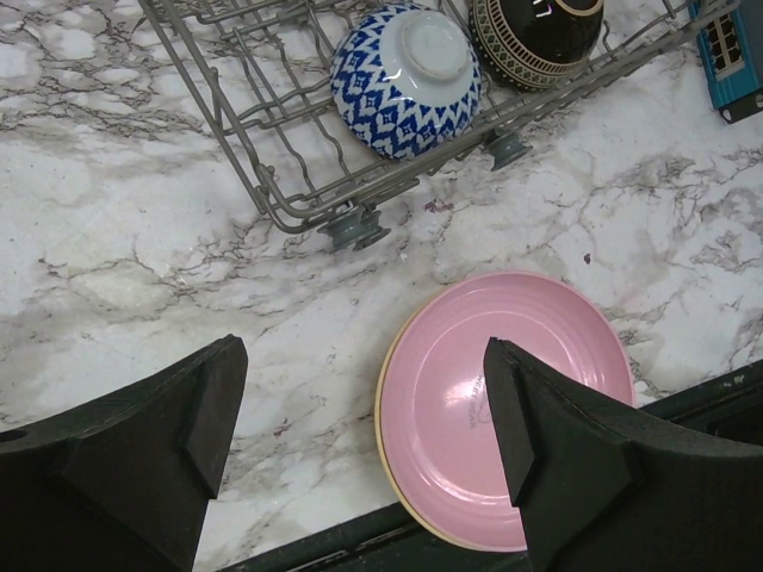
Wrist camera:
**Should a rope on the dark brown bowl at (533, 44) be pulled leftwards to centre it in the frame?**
yes

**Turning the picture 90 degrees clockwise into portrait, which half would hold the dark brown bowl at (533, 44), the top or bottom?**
bottom

